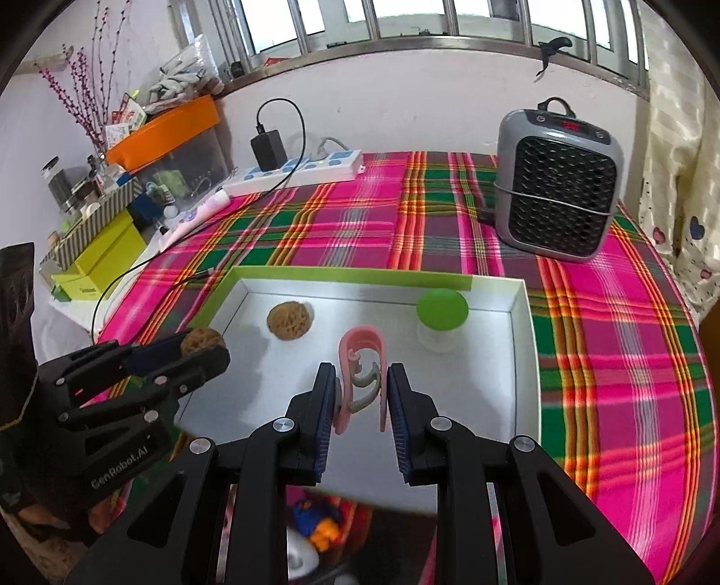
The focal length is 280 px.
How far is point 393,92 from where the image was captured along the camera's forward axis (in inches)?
15.41

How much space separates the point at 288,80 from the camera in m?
0.402

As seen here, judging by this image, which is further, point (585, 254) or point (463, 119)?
point (463, 119)

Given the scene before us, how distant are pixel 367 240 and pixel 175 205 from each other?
0.460 metres

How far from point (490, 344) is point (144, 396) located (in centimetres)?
20.5

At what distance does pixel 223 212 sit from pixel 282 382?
345mm

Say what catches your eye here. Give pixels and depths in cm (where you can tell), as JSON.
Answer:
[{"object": "plaid-covered desk", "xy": [608, 351]}, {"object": "pink clip", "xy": [360, 360]}, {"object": "green-capped white jar", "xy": [441, 317], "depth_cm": 16.2}, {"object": "grey heater", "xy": [558, 189], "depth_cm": 16.3}, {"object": "walnut", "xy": [203, 341], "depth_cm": 14.5}, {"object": "white power strip", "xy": [297, 173], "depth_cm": 38.7}]

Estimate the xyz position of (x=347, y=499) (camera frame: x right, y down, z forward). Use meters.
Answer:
(-0.006, 0.111, 0.128)

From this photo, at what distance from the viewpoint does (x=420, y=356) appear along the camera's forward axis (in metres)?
0.180

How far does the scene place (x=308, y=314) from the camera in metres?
0.204

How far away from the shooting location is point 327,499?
129 mm

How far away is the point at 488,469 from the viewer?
6.2 cm

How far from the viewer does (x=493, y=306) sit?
185 millimetres

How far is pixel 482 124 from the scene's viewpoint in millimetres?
390

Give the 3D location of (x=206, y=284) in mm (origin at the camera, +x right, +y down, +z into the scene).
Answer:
(-173, -20, 282)

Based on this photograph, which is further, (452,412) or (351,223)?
(351,223)

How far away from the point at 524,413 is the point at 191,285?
0.343 metres

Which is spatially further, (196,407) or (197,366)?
(196,407)
